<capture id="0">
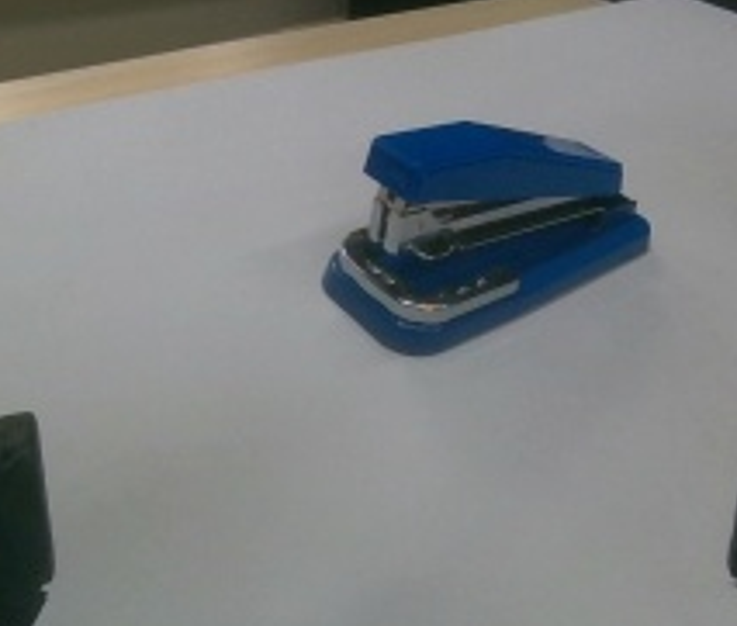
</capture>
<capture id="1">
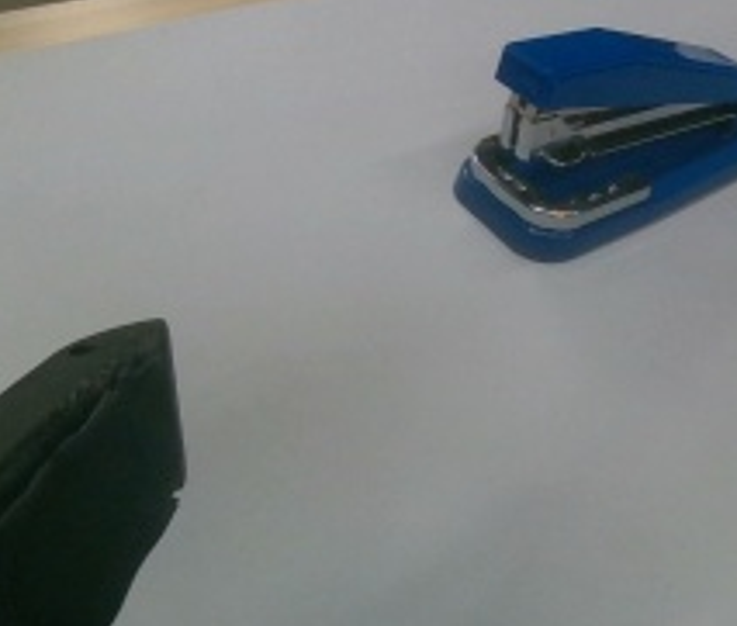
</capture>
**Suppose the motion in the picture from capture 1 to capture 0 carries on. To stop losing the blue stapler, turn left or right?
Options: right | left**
left

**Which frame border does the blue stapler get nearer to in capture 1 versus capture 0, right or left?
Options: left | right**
right

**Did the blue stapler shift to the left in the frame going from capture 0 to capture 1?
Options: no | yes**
no

